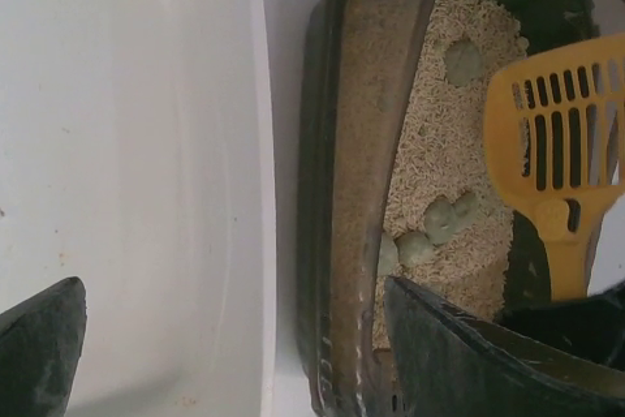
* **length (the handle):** 1.4 inches
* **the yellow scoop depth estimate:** 13.5 inches
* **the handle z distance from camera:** 12.8 inches
